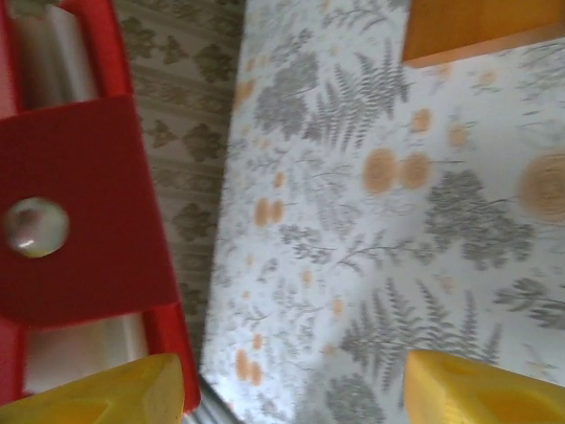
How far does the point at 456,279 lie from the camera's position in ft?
0.907

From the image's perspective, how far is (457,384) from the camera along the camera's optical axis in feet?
0.234

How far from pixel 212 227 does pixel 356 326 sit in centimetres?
43.5

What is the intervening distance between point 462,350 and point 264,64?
46.0 cm

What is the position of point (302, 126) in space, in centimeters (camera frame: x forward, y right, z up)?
(47.2, 2.4, 9.9)

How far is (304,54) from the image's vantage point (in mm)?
485

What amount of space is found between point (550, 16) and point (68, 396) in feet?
0.918

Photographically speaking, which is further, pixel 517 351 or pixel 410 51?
pixel 410 51

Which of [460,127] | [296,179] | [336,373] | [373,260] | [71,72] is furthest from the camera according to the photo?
[296,179]

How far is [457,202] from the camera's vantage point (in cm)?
28.3

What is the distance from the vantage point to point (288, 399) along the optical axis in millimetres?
438

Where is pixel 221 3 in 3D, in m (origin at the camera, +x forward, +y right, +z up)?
(0.727, -0.109, 0.370)

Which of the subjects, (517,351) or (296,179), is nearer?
(517,351)

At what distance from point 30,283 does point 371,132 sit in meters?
0.332

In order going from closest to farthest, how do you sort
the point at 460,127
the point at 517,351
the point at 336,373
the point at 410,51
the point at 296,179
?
the point at 517,351, the point at 460,127, the point at 410,51, the point at 336,373, the point at 296,179

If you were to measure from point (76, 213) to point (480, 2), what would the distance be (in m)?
0.286

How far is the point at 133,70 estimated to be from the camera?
66.1 cm

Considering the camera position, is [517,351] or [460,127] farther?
[460,127]

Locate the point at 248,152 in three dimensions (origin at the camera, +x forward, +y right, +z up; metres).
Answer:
(0.593, -0.049, 0.086)

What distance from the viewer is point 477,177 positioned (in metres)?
0.271

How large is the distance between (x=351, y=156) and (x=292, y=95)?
150mm

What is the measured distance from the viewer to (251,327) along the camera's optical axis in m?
0.528

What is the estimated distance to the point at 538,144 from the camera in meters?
0.239
